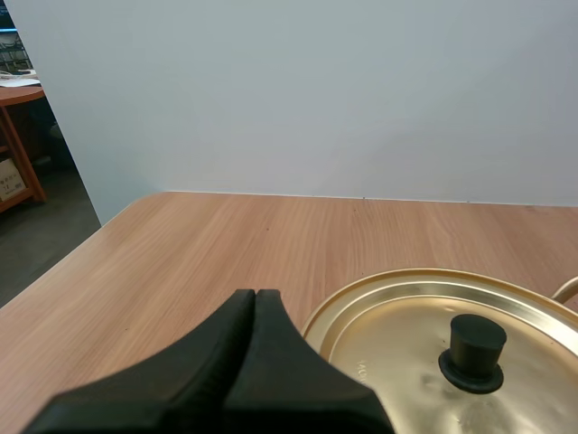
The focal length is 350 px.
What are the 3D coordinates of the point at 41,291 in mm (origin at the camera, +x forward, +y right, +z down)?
(349, -255, 76)

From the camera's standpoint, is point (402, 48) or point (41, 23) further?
point (41, 23)

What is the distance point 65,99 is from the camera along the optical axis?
494mm

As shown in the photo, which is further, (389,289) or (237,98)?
(237,98)

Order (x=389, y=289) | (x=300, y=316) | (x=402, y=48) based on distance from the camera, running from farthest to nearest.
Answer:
1. (x=402, y=48)
2. (x=300, y=316)
3. (x=389, y=289)

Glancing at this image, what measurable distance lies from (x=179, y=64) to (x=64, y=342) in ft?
1.104

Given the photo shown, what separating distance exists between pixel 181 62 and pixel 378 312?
0.389 m

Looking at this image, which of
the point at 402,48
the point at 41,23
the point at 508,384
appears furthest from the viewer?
the point at 41,23

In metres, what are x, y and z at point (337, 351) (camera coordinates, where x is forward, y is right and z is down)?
(0.196, 0.023, 0.075)

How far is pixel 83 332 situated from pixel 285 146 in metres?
0.312

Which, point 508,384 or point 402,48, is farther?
point 402,48

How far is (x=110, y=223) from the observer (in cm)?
46.4

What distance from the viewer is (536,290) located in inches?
12.54

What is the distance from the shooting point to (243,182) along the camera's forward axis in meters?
0.517

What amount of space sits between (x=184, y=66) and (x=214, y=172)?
14.7cm

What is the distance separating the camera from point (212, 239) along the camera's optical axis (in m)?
0.422

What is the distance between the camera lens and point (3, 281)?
4.097 ft

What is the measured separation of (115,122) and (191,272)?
0.918 ft

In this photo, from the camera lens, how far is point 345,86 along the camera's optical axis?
0.421m

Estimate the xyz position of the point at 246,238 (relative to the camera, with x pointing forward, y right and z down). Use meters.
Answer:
(0.420, -0.059, 0.026)

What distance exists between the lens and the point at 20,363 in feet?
0.897

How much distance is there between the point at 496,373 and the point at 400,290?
0.075 m

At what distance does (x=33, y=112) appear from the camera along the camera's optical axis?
6.596ft
